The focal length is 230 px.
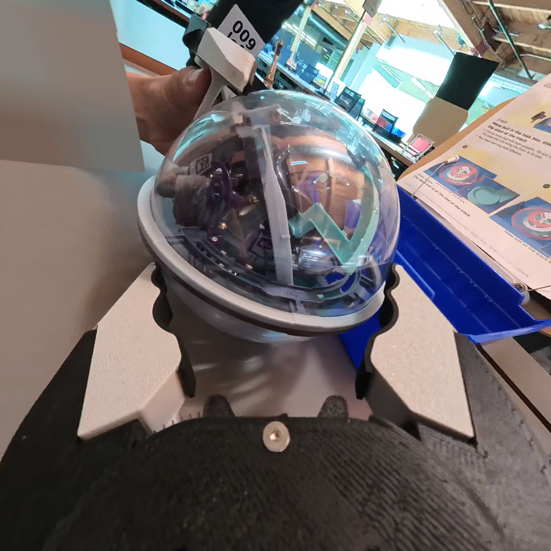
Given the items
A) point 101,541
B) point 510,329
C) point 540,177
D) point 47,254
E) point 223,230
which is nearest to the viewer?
point 101,541

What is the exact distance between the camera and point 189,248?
9.9cm

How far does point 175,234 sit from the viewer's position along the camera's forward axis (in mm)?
102

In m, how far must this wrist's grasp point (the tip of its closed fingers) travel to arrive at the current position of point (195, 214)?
0.06

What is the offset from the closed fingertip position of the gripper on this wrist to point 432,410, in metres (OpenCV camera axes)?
(0.040, 0.048, -0.094)

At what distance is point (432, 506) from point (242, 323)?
0.08 metres

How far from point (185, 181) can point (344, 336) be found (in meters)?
0.19

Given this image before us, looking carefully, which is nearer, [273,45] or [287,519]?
[287,519]

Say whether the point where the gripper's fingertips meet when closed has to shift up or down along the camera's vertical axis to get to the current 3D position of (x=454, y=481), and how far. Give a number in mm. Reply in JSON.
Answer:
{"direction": "down", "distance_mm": 54}

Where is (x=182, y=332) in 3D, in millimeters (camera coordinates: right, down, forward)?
(-68, 41, 168)

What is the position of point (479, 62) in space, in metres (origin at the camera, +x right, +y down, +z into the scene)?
(1.164, -1.215, 1.320)

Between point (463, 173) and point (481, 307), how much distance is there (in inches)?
8.58

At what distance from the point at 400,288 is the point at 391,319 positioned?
0.02 m

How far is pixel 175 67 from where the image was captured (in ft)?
1.95

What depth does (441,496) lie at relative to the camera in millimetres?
42

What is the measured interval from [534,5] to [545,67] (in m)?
1.23

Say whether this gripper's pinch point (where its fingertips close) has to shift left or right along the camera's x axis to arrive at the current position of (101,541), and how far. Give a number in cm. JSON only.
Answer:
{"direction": "left", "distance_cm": 2.8}

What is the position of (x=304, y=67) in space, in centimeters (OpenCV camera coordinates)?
(55.1, -398.0, 441.3)

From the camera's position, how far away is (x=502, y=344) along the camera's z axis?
40.1 centimetres

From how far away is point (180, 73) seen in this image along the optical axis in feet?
0.58

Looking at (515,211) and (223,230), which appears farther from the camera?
(515,211)

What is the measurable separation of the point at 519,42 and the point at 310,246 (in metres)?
7.72

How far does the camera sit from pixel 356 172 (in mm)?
107

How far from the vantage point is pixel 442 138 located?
159.9 cm

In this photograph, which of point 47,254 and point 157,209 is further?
point 47,254

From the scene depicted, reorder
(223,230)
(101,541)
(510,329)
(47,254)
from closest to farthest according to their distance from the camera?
(101,541) → (223,230) → (47,254) → (510,329)

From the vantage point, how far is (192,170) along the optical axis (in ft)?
0.35
